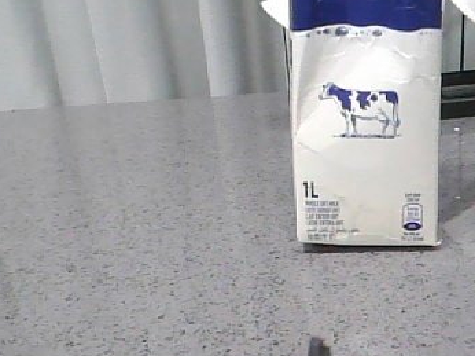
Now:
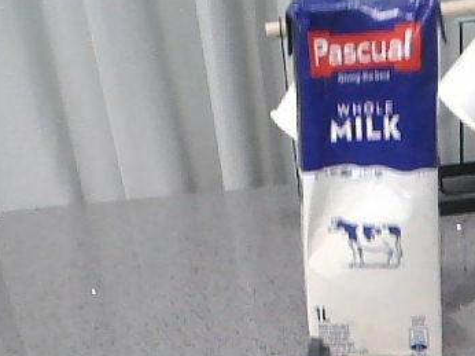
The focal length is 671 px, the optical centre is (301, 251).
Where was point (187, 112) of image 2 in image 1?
[172, 10]
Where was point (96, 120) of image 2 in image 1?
[76, 16]
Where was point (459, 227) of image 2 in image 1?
[457, 129]
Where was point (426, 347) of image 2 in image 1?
[420, 226]
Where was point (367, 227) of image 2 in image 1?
[362, 92]
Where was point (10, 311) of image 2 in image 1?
out of view
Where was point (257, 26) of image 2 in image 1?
out of view
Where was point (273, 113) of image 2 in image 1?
[264, 4]
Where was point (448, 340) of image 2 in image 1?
[443, 226]
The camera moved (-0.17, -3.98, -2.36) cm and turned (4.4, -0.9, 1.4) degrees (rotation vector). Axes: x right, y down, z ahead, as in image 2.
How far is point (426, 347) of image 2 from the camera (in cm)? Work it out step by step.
Match in image 1: (420, 226)
Lens distortion: small
With the camera's turn undone = (420, 226) rotated by (-4.4, 0.9, -1.4) degrees = (431, 275)
Parallax in y = 275 - 347 = -72 px
Pixels from centre = 275 - 251 = 24 px
Depth = (focal length · move down - pixels from centre · move ahead) / parallax = (671 · (-3.98) - 24 · (-2.36)) / (-72) = (-2670.58 - (-56.64)) / (-72) = -2613.94 / (-72) = 36.3 cm
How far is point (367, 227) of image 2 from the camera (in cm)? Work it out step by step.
Match in image 1: (362, 92)
Lens distortion: small
With the camera's turn undone = (362, 92) rotated by (-4.4, 0.9, -1.4) degrees = (368, 144)
Parallax in y = 144 - 227 = -83 px
Pixels from centre = 144 - 251 = -107 px
Depth = (focal length · move down - pixels from centre · move ahead) / parallax = (671 · (-3.98) - (-107) · (-2.36)) / (-83) = (-2670.58 - 252.52) / (-83) = -2923.1 / (-83) = 35.2 cm
